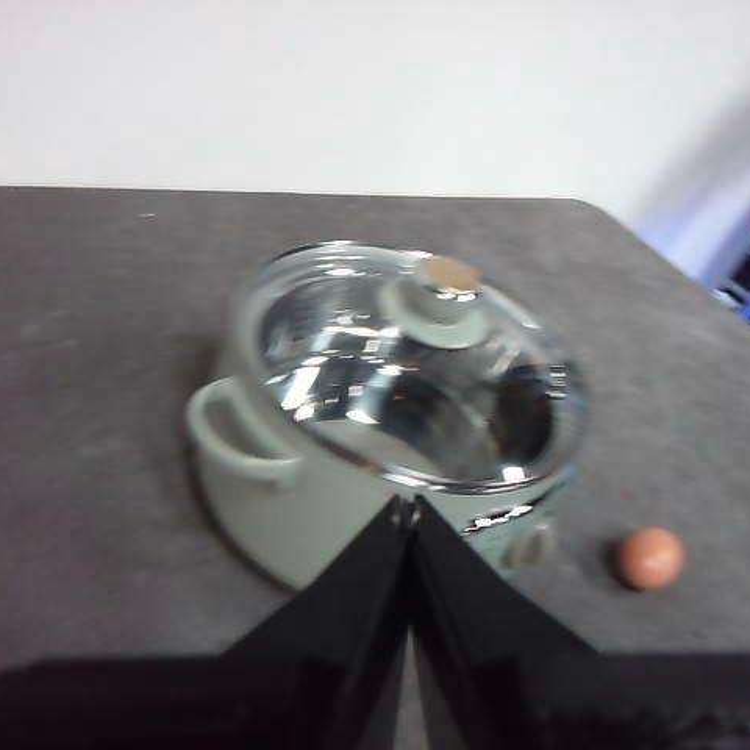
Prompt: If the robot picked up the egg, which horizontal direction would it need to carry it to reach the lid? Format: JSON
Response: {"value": "left"}

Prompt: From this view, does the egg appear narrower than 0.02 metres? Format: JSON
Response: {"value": false}

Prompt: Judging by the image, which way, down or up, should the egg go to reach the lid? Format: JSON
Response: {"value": "up"}

